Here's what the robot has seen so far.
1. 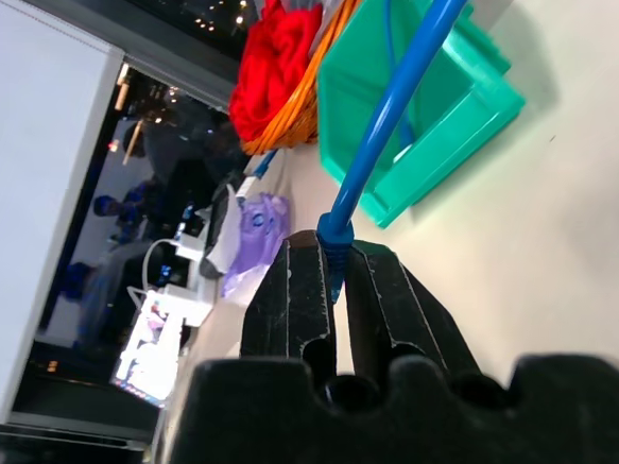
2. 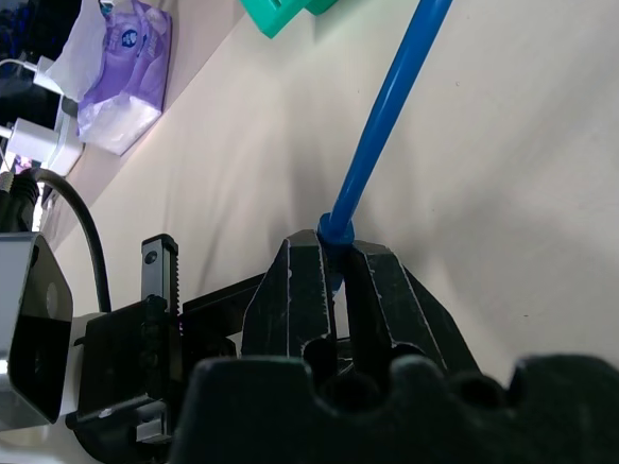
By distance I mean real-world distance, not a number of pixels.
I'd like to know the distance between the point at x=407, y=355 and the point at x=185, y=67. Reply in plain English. The distance separating the point at x=407, y=355 and the point at x=185, y=67 is roughly 13.6 inches.
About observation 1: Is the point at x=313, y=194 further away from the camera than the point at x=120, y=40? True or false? false
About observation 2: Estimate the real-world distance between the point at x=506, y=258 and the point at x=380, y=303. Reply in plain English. The straight-line distance between the point at x=506, y=258 and the point at x=380, y=303 is 2.2 inches.
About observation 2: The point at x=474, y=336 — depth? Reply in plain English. The point at x=474, y=336 appears at a camera distance of 4.6 inches.
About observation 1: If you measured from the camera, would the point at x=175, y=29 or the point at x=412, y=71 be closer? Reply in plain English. Between the point at x=412, y=71 and the point at x=175, y=29, the nearer to the camera turns out to be the point at x=412, y=71.
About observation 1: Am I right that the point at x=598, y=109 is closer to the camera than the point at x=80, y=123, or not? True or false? true
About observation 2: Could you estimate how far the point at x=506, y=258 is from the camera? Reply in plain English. Judging by eye, the point at x=506, y=258 is 4.6 inches from the camera.
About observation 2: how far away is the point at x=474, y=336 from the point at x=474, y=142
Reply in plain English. As the crow flies, the point at x=474, y=142 to the point at x=474, y=336 is 2.4 inches.
